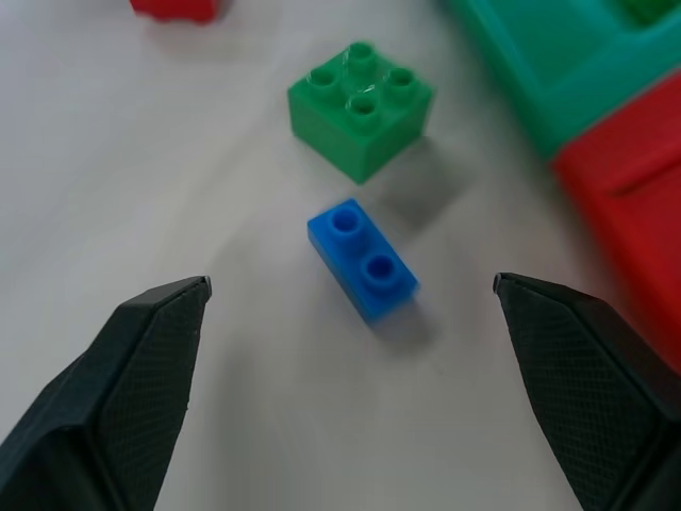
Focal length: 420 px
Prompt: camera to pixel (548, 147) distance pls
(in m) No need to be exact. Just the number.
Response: 0.12

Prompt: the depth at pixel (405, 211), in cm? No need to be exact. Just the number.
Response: 14

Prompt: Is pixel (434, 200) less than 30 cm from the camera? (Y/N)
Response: Y

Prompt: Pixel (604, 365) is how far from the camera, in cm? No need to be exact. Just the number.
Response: 6

